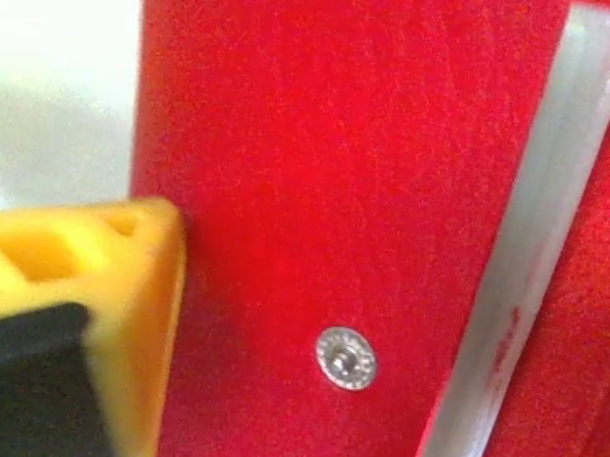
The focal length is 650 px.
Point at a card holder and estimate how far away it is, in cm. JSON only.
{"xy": [337, 179], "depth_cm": 9.5}
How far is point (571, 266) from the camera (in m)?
0.088
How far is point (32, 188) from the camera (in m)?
0.146
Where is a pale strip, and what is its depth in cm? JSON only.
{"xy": [526, 261], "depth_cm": 8.8}
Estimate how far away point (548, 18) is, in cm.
7.5
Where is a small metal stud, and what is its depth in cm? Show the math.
Position in the image: (345, 360)
Edge pixels: (321, 334), (370, 383)
Span in pixels = √((370 − 321)² + (383 − 334)²) = 69 px
Physical span ≈ 1.1 cm
Distance from the camera = focal length × physical span / span in pixels = 650 × 1.1 / 69 = 10.4 cm
